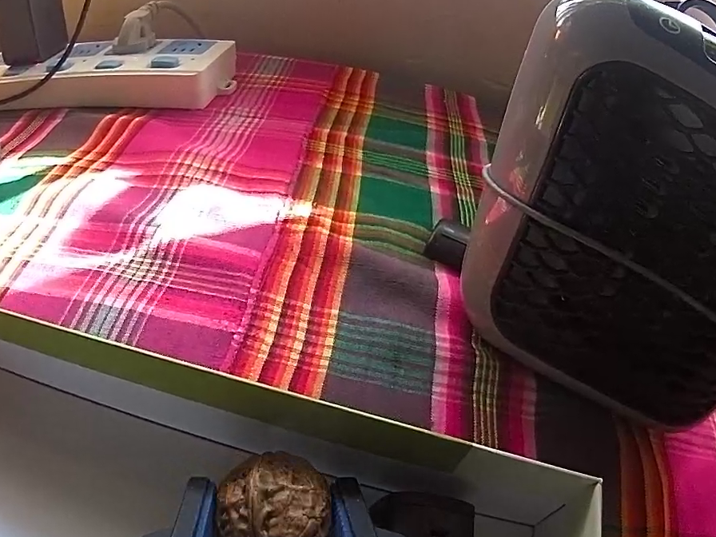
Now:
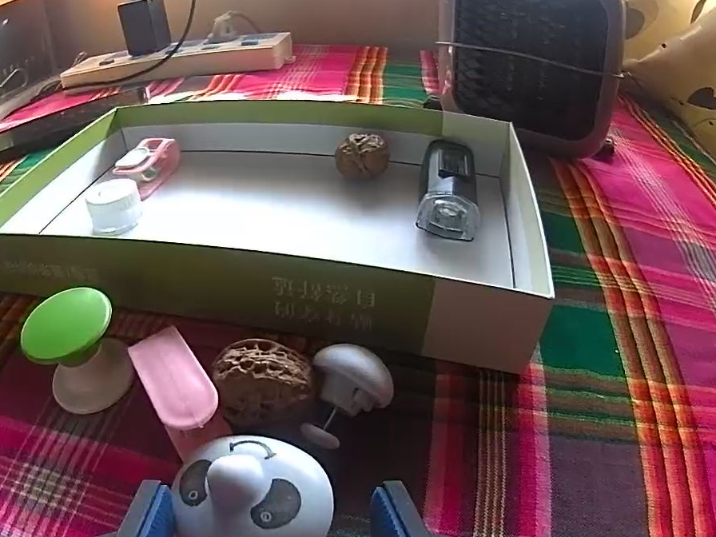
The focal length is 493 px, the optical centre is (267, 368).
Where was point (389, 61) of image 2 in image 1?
[378, 106]
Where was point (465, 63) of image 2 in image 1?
[538, 253]
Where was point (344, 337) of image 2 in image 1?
out of view
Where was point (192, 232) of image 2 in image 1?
out of view
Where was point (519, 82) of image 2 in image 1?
[629, 319]
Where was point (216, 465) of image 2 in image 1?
out of view
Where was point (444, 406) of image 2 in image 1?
out of view
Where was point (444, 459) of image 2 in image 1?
out of view
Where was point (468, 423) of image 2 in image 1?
out of view
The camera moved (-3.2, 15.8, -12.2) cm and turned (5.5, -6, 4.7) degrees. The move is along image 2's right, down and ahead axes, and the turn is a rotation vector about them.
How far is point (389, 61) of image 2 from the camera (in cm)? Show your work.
In image 1: (378, 106)
Lens distortion: too large to triangulate
Depth ≈ 41.3 cm
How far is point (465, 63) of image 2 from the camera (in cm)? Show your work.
In image 1: (538, 253)
Lens distortion: too large to triangulate
Depth ≈ 24.0 cm
